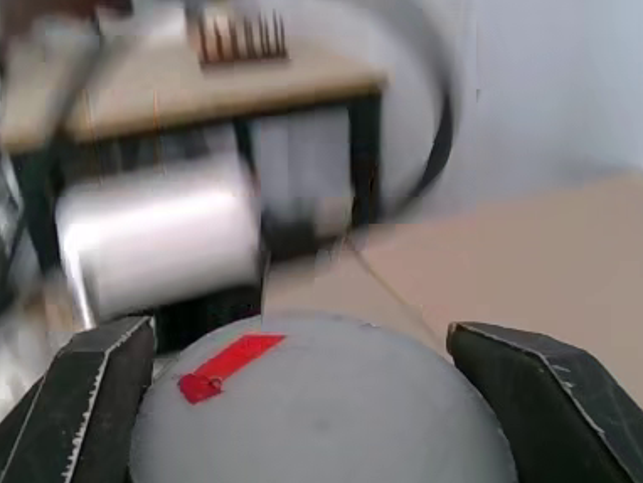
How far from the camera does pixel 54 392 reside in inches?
2.74

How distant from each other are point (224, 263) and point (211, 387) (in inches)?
2.49

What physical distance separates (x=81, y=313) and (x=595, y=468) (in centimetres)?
11.0

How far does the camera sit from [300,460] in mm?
77

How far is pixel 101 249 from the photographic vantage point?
0.451 ft

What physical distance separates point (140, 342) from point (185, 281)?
5.7cm

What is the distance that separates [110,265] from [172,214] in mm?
17

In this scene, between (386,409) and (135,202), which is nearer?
(386,409)

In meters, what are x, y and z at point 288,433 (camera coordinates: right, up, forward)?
(-0.004, -0.024, 0.081)

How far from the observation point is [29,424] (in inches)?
2.57

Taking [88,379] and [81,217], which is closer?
[88,379]

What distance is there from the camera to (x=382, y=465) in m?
0.077

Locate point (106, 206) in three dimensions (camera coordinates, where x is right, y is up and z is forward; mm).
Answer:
(-47, 8, 142)

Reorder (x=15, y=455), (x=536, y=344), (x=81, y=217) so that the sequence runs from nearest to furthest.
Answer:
(x=15, y=455)
(x=536, y=344)
(x=81, y=217)

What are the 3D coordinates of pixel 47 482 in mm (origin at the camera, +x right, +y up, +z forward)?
(-25, -22, 58)

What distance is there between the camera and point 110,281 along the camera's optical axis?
0.455 ft

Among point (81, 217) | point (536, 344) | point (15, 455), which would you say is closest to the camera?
point (15, 455)

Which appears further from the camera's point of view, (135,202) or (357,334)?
(135,202)

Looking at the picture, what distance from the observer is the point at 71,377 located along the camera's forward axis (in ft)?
0.236

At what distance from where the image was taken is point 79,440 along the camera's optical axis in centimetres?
6.2

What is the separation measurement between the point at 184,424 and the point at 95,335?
0.055 ft

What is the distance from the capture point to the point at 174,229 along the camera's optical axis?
0.142 meters
